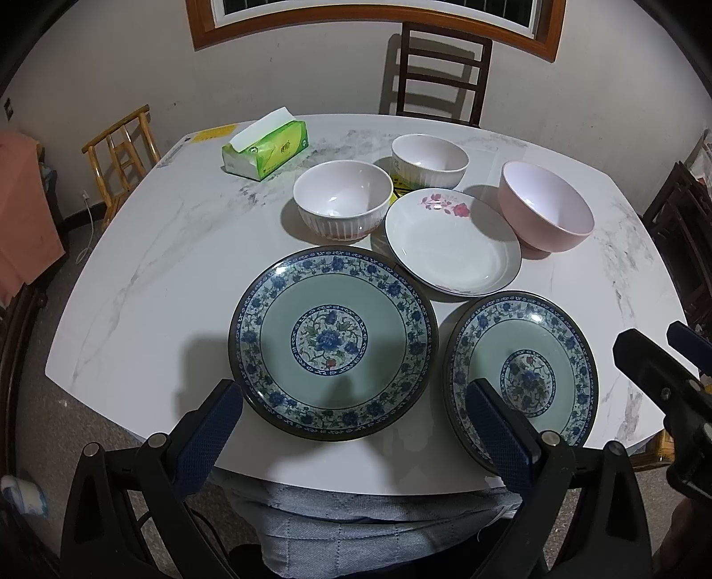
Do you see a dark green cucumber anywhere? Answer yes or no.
No
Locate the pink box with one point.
Not in view
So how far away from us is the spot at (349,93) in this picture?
90.7 centimeters
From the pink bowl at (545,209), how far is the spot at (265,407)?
46.1 centimeters
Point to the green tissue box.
(267,149)
